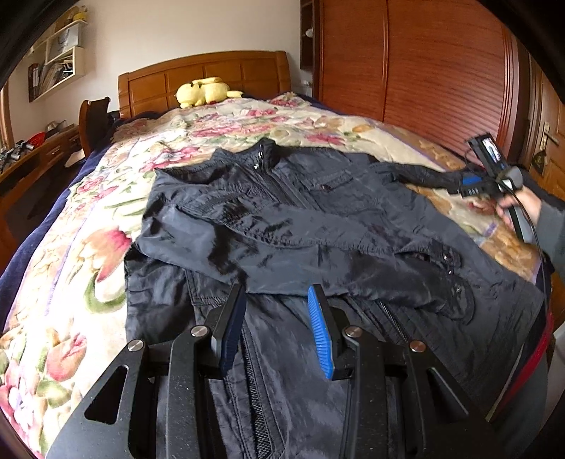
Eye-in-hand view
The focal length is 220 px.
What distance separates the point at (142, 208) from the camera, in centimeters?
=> 37.2 cm
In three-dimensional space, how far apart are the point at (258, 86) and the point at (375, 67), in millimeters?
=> 978 mm
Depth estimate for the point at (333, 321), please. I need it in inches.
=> 3.4 in
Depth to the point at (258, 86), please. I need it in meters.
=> 1.461 m
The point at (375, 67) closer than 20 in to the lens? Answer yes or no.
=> no
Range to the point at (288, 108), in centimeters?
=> 112.0 cm
